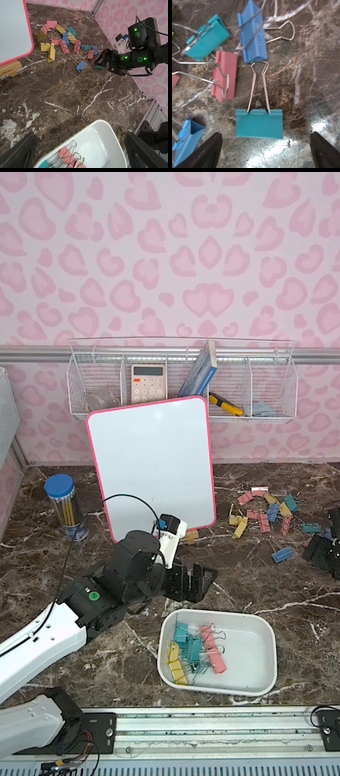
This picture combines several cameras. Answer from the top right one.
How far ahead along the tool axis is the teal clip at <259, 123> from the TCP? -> Roughly 0.01 m.
